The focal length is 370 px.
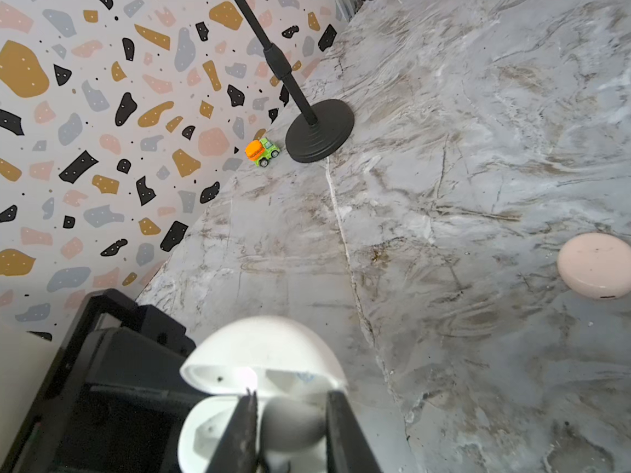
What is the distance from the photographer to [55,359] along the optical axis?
14.3cm

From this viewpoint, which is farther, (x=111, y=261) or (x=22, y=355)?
(x=111, y=261)

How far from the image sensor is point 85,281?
0.588 meters

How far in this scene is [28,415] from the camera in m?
0.132

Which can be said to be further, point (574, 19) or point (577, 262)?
point (574, 19)

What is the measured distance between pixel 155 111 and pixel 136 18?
0.131 m

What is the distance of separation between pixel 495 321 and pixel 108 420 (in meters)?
0.296

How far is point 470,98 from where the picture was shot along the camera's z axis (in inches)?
18.28

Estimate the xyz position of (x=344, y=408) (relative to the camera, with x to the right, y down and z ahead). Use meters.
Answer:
(0.006, 0.037, 0.089)

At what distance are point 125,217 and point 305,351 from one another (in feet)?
1.948

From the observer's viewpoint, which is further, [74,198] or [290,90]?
[74,198]

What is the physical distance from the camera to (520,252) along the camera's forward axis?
13.60 inches

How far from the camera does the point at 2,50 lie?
1.420 feet

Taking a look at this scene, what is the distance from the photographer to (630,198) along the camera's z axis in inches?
12.83

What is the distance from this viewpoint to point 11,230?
49.8 cm

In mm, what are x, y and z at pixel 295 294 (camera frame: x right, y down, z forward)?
(-25, 62, 437)

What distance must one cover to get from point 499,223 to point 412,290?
10.3cm
